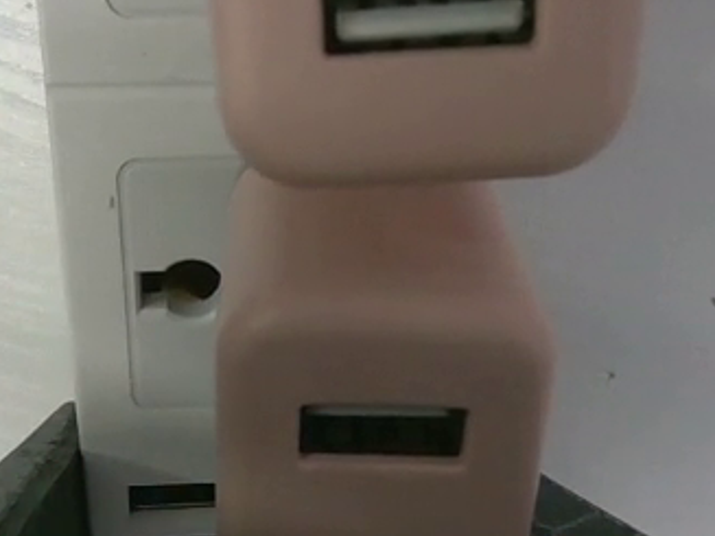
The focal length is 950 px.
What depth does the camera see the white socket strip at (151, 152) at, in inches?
4.1
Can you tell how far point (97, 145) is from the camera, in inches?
4.1
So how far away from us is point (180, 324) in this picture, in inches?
4.4
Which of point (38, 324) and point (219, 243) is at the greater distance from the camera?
point (38, 324)
